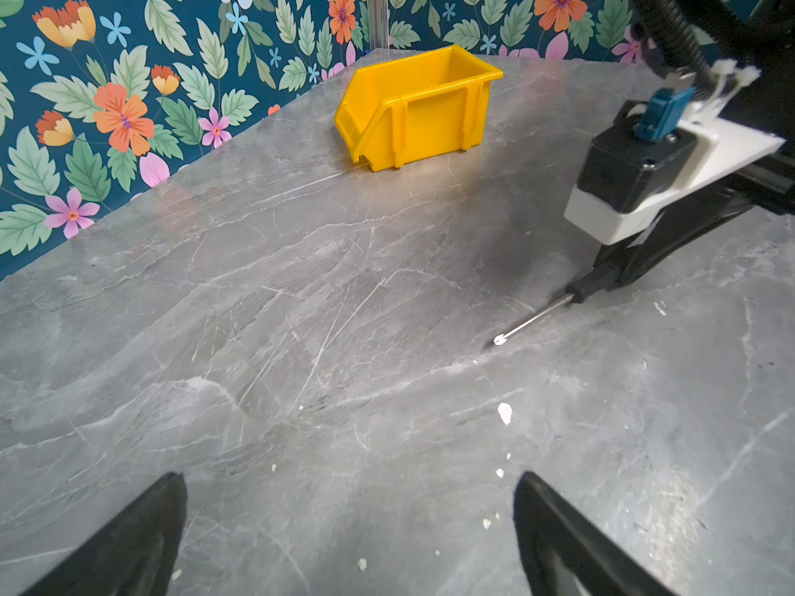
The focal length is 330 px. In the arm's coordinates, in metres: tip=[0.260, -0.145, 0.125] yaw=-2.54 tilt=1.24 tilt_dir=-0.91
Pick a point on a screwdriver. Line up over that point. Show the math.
Screwdriver: at (534, 317)
Going straight down, the gripper lands at: (389, 562)
Error right in the picture ≈ 0.123 m
Error up in the picture ≈ 0.141 m
Picture right, in the arm's axes = (cos(yaw), sin(yaw)) = (cos(-2.54), sin(-2.54)) = (-0.824, -0.566)
Picture up, in the arm's axes = (-sin(yaw), cos(yaw)) = (0.566, -0.824)
Move = error right × picture right + error up × picture up = 0.123 × (-0.824, -0.566) + 0.141 × (0.566, -0.824) = (-0.022, -0.186) m
Target = tip + move = (0.260, -0.145) + (-0.022, -0.186) = (0.238, -0.331) m
Length of the move = √((-0.022)² + (-0.186)²) = 0.187 m
Lined up to begin with (within 0.02 m)? 0.187 ≥ 0.02, so no
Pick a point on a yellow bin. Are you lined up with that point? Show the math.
Yellow bin: at (431, 118)
Going straight down, the gripper lands at: (389, 562)
Error right in the picture ≈ 0.084 m
Error up in the picture ≈ 0.390 m
Picture right, in the arm's axes = (cos(yaw), sin(yaw)) = (cos(-2.54), sin(-2.54)) = (-0.824, -0.566)
Picture up, in the arm's axes = (-sin(yaw), cos(yaw)) = (0.566, -0.824)
Move = error right × picture right + error up × picture up = 0.084 × (-0.824, -0.566) + 0.390 × (0.566, -0.824) = (0.152, -0.369) m
Target = tip + move = (0.260, -0.145) + (0.152, -0.369) = (0.412, -0.514) m
Length of the move = √(0.152² + (-0.369)²) = 0.399 m
Lined up (within 0.02 m)? 0.399 ≥ 0.02, so no
